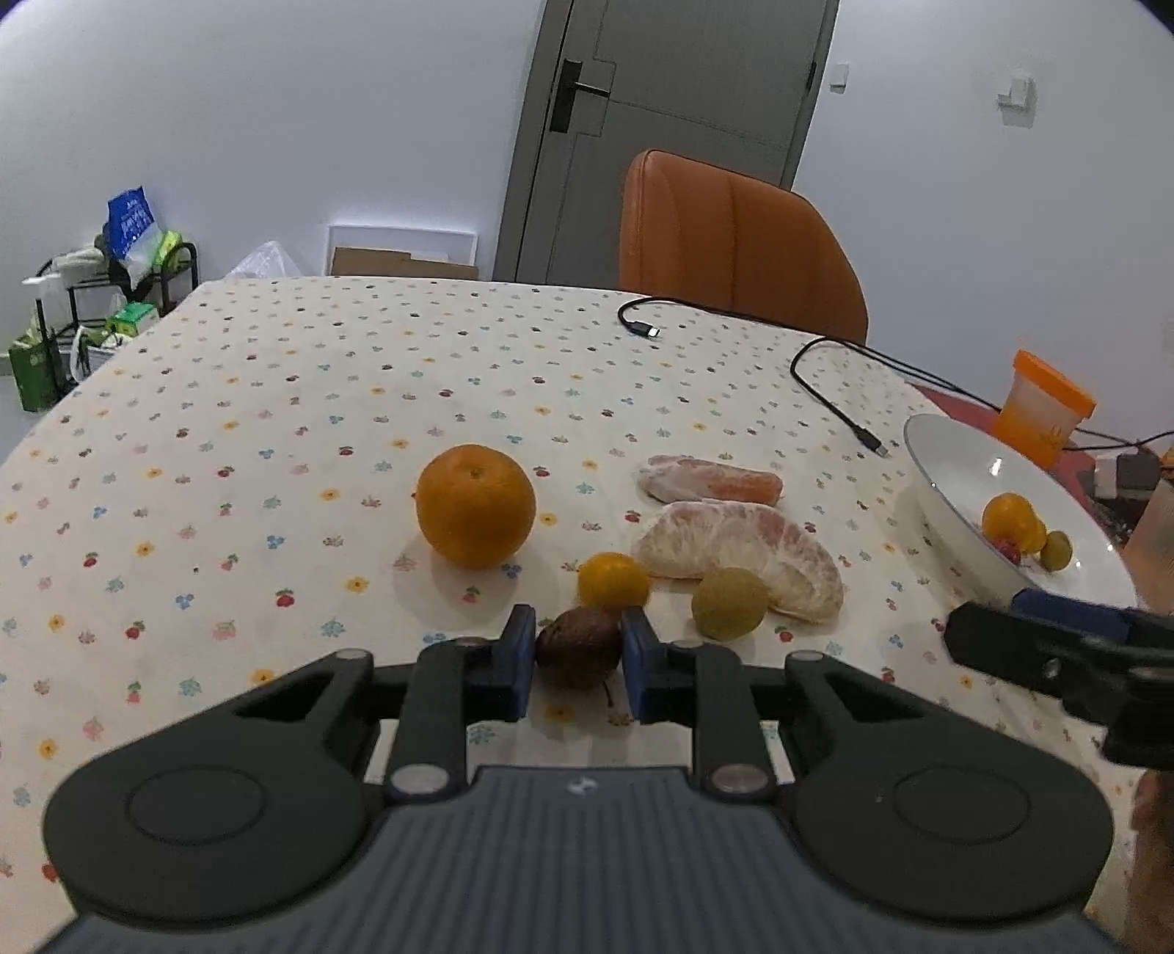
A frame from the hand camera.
**Copying the photo's arrangement of the small orange fruit located at (x=475, y=498) and the orange-lidded jar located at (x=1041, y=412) onto a shelf, which side would the orange-lidded jar occupy, right or left? Return JSON.**
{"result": "right"}

**For a vector drawn from the orange-lidded jar to the small orange fruit located at (x=475, y=498) in image coordinates, does its horizontal component point left or right? Return JSON.**
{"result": "left"}

**To turn away from the white plate located at (x=963, y=465), should the wrist camera pan right or left? Return JSON.**
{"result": "left"}

